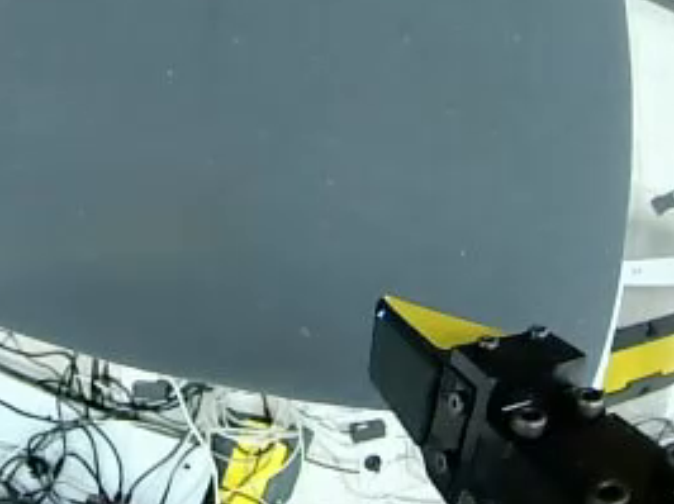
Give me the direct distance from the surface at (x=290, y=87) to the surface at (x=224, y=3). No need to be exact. I'd say 3 inches.
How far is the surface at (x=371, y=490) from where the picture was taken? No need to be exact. I'd estimate 42 inches.
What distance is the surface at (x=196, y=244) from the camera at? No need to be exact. Depth: 12 inches.
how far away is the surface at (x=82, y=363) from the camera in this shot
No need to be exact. The camera is 38 inches from the surface at (x=82, y=363).
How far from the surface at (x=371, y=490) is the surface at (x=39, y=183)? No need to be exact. They're about 39 inches apart.
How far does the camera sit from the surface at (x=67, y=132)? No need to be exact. I'd estimate 11 inches.
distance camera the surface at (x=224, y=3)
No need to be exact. Somewhere near 12 inches.
